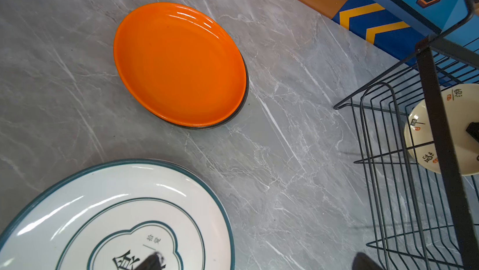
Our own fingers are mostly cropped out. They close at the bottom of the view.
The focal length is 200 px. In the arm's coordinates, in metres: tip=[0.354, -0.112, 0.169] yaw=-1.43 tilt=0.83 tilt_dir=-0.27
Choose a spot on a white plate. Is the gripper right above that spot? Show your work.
White plate: pixel (128, 209)
Where the gripper would land: (208, 238)
Gap right in the picture ≈ -0.075 m
Gap up in the picture ≈ 0.028 m
Picture right, in the arm's axes = (cos(yaw), sin(yaw)) = (cos(-1.43), sin(-1.43)) = (0.140, -0.990)
Picture up, in the arm's axes = (-sin(yaw), cos(yaw)) = (0.990, 0.140)
Move = gap right × picture right + gap up × picture up = -0.075 × (0.140, -0.990) + 0.028 × (0.990, 0.140) = (0.017, 0.078) m
Goal = tip + move = (0.354, -0.112) + (0.017, 0.078) = (0.371, -0.034) m
Length of the move = √(0.017² + 0.078²) = 0.080 m
Lined up (within 0.02 m)? 0.080 ≥ 0.02, so no
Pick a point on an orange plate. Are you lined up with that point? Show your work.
Orange plate: pixel (180, 65)
Where the gripper would land: (208, 238)
Gap right in the picture ≈ -0.044 m
Gap up in the picture ≈ 0.197 m
Picture right, in the arm's axes = (cos(yaw), sin(yaw)) = (cos(-1.43), sin(-1.43)) = (0.140, -0.990)
Picture up, in the arm's axes = (-sin(yaw), cos(yaw)) = (0.990, 0.140)
Move = gap right × picture right + gap up × picture up = -0.044 × (0.140, -0.990) + 0.197 × (0.990, 0.140) = (0.189, 0.071) m
Goal = tip + move = (0.354, -0.112) + (0.189, 0.071) = (0.543, -0.041) m
Length of the move = √(0.189² + 0.071²) = 0.202 m
Lined up (within 0.02 m)? 0.202 ≥ 0.02, so no
